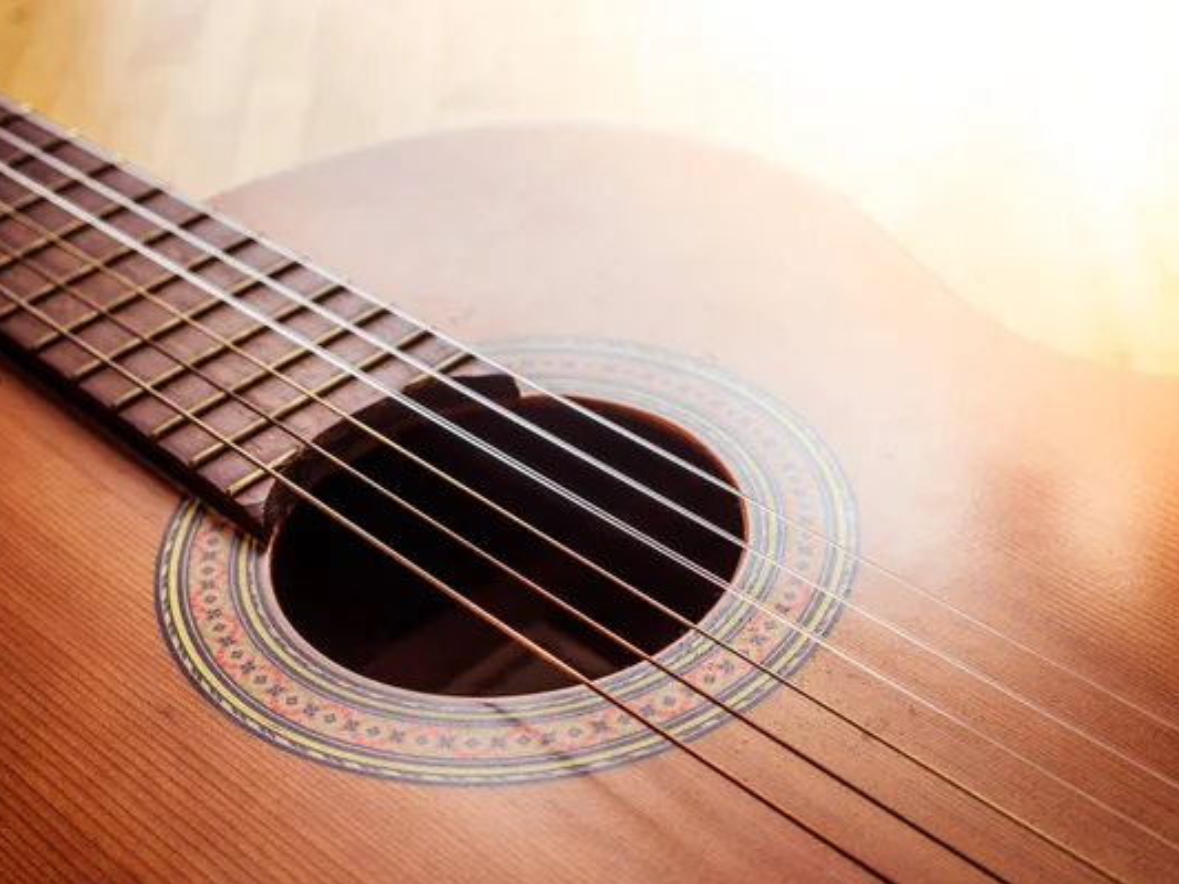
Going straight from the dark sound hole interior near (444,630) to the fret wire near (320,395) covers 56 mm.
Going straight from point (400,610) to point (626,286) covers 74 mm.
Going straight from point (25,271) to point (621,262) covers 112 mm.
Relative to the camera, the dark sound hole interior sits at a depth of 393 mm.
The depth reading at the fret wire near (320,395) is 364 mm.
